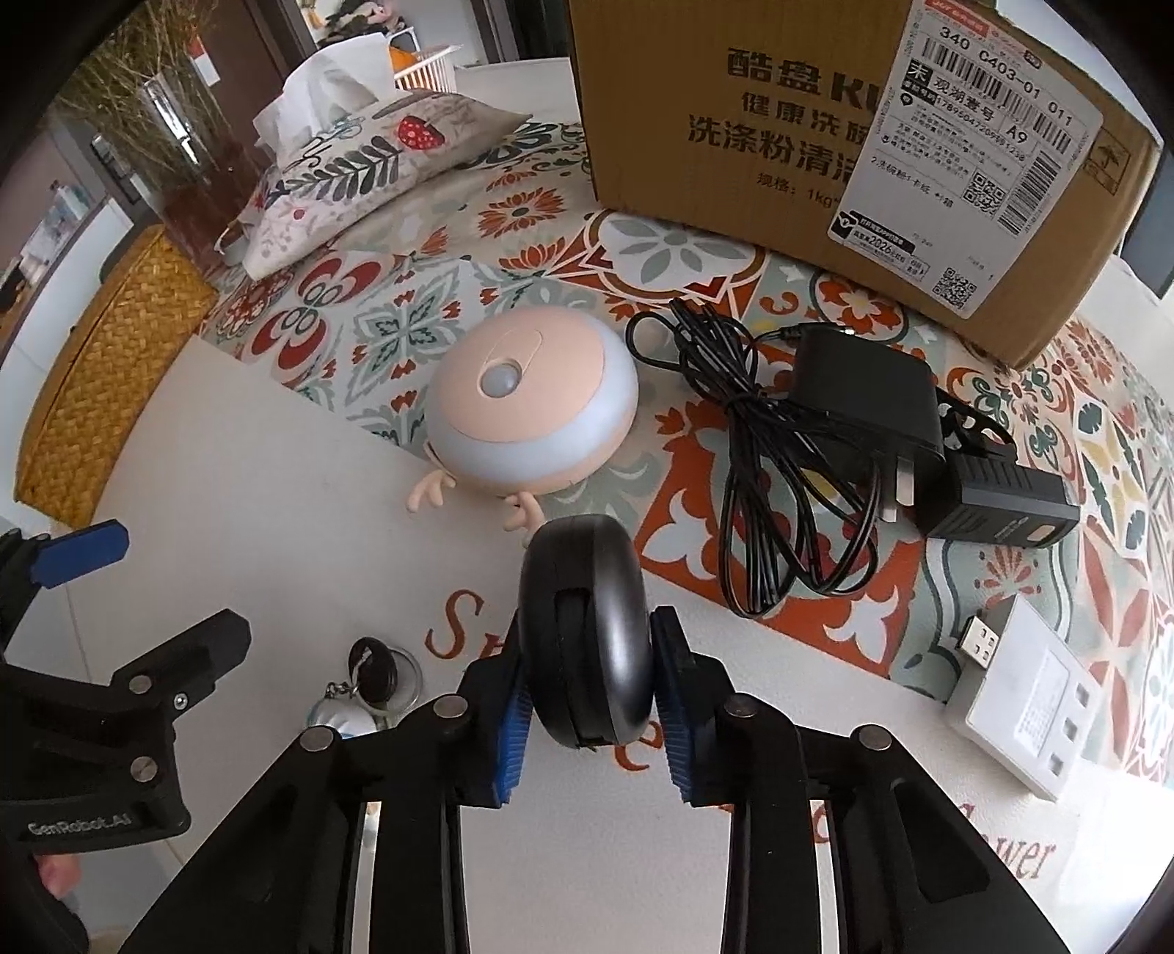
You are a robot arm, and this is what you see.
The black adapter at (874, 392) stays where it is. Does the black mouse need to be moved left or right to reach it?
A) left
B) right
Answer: B) right
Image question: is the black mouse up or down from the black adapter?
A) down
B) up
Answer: A) down
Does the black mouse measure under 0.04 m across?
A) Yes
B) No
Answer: A) Yes
